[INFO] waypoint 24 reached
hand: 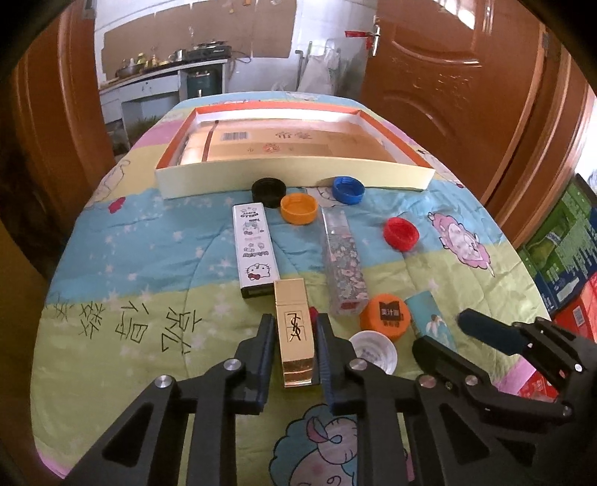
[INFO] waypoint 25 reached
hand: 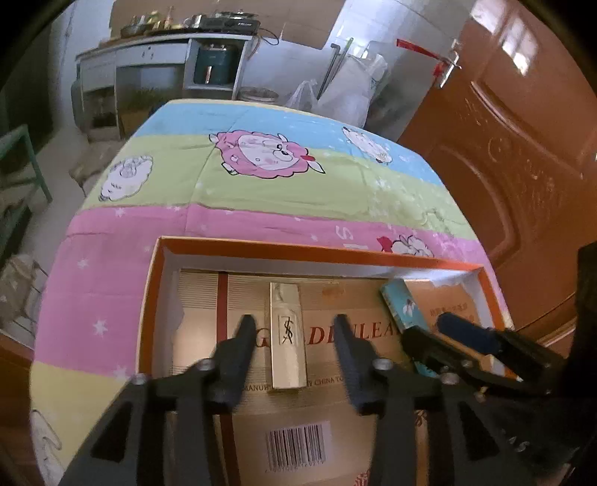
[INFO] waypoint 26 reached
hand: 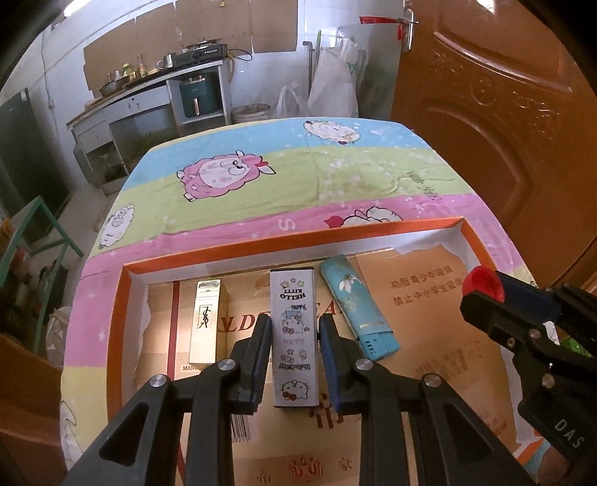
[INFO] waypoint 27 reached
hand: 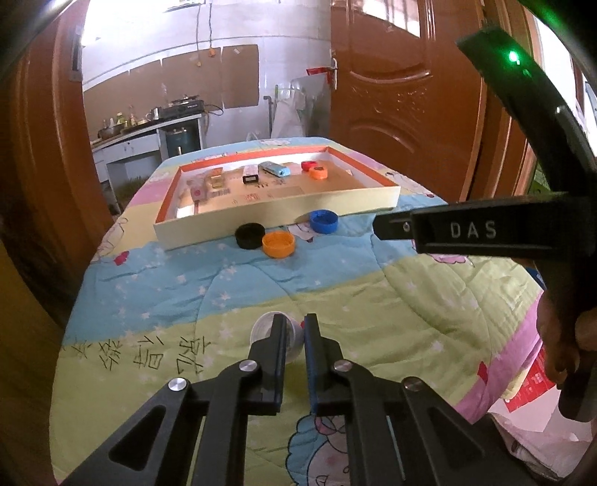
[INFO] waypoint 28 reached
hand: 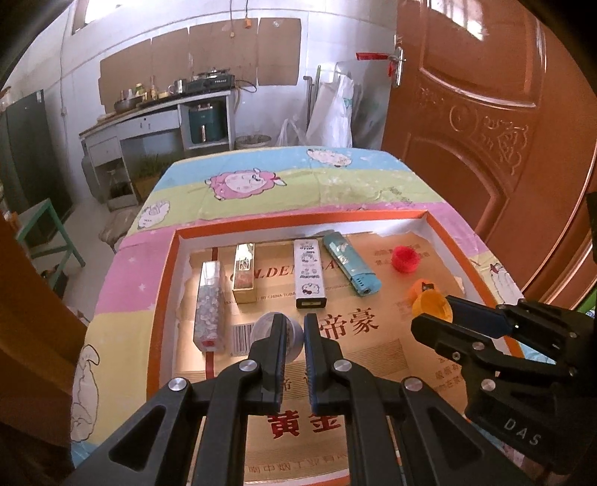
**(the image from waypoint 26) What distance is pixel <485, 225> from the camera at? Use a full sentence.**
The distance between the camera and pixel <485, 225> comes out to 219 mm.

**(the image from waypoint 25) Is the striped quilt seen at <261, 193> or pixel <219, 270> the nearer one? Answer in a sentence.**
Looking at the striped quilt seen at <261, 193> and pixel <219, 270>, what sits nearer the lens is pixel <219, 270>.

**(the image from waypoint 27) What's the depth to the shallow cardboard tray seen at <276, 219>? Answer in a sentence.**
The shallow cardboard tray seen at <276, 219> is at a depth of 245 mm.

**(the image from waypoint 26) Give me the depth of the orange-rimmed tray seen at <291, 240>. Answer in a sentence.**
Measured from the camera, the orange-rimmed tray seen at <291, 240> is 160 mm away.

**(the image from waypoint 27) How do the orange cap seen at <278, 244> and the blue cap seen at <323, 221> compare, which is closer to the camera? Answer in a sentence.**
Of the orange cap seen at <278, 244> and the blue cap seen at <323, 221>, the lower depth value goes to the orange cap.

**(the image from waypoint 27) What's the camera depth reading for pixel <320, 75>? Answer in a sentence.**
Relative to the camera, pixel <320, 75> sits at a depth of 1327 mm.

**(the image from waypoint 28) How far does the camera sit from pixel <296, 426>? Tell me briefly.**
From the lens, pixel <296, 426> is about 125 mm away.

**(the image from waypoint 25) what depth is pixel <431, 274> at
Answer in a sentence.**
The estimated depth of pixel <431, 274> from the camera is 187 mm.

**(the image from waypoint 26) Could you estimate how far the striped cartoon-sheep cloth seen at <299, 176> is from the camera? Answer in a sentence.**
Relative to the camera, the striped cartoon-sheep cloth seen at <299, 176> sits at a depth of 256 mm.

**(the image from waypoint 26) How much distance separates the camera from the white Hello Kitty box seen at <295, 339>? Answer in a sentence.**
The camera sees the white Hello Kitty box seen at <295, 339> at a depth of 116 mm.

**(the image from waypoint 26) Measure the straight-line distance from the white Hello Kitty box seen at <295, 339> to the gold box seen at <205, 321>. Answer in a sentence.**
The real-world distance between the white Hello Kitty box seen at <295, 339> and the gold box seen at <205, 321> is approximately 60 mm.

